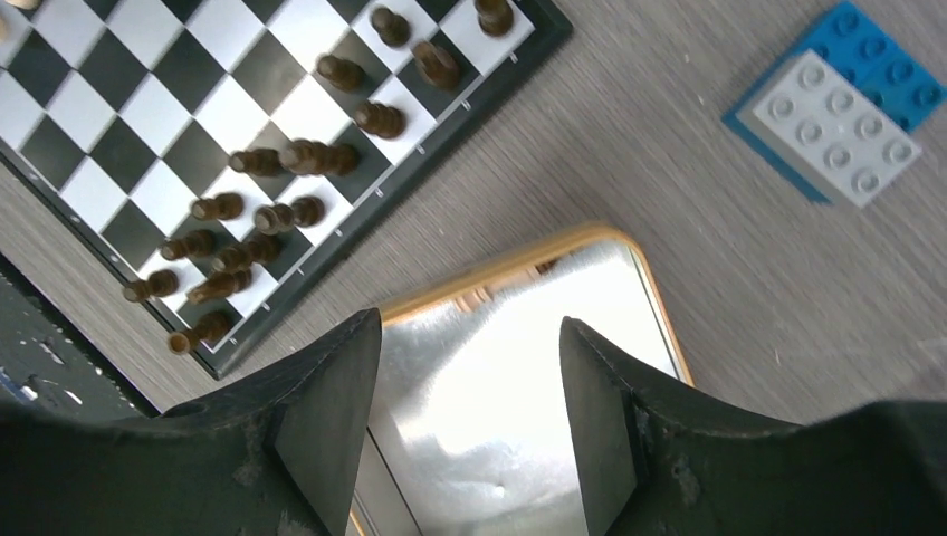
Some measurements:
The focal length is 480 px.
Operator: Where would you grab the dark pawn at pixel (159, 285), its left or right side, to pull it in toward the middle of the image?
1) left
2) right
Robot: 2
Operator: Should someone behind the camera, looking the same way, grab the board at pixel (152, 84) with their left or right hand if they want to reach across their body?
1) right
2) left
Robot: 1
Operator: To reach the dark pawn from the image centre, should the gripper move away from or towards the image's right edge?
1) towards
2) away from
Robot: 2
